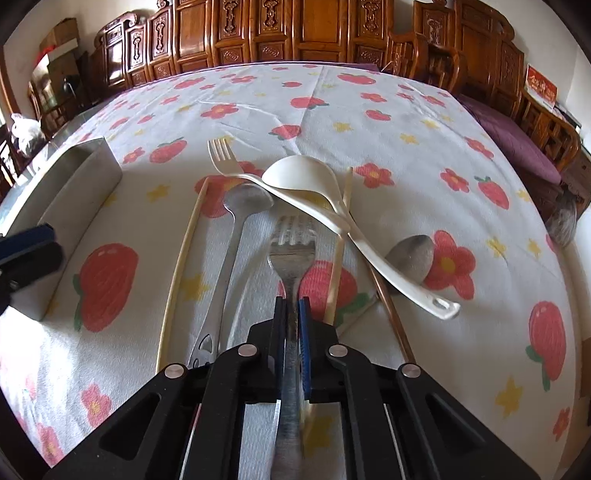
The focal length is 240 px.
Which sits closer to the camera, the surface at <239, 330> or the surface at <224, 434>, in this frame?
The surface at <224, 434>
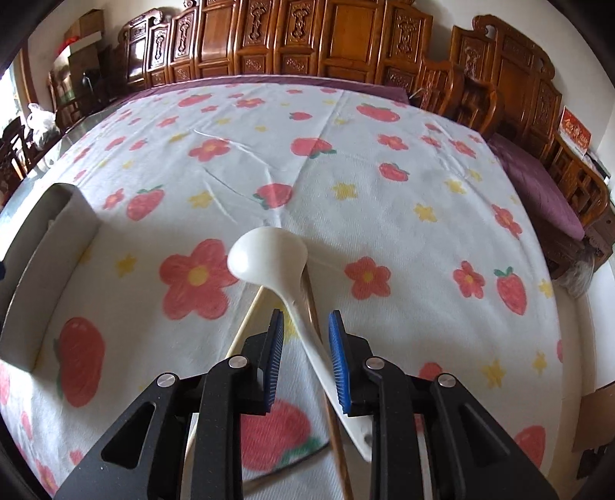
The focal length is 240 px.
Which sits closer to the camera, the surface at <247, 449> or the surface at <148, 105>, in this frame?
The surface at <247, 449>
